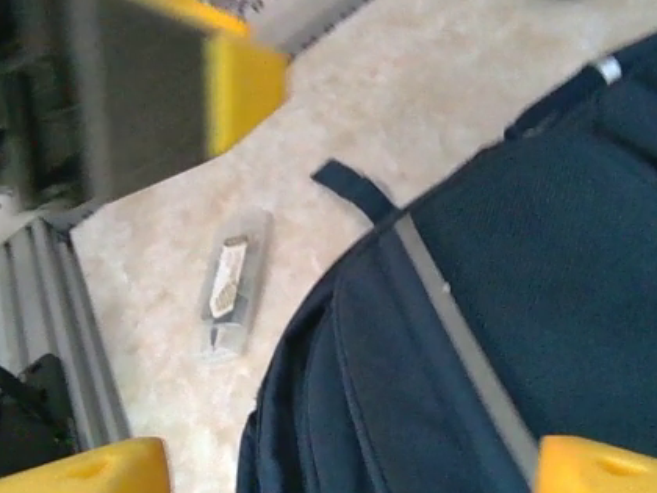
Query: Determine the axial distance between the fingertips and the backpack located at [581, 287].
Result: 0.145 meters
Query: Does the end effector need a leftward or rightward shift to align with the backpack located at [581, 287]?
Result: right
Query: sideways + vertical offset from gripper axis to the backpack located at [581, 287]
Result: 0.093 meters right; 0.054 meters down
